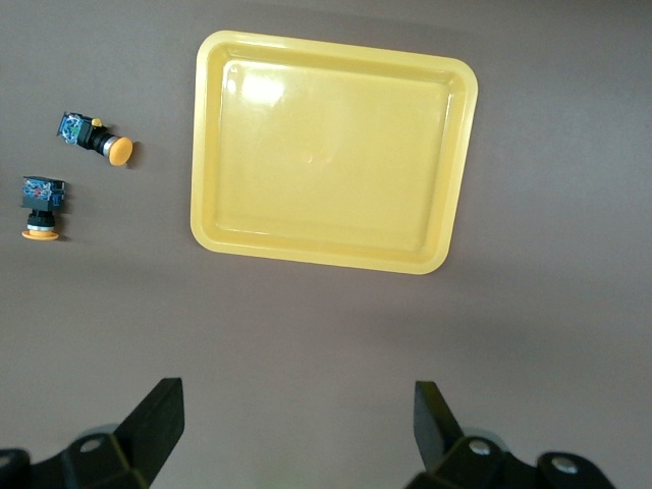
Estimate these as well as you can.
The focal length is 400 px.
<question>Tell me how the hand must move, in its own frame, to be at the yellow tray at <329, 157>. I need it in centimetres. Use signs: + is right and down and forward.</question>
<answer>1.5, -13.3, 36.3</answer>
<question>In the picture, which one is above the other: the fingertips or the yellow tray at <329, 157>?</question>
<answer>the yellow tray at <329, 157></answer>
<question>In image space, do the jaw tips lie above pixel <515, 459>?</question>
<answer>yes</answer>
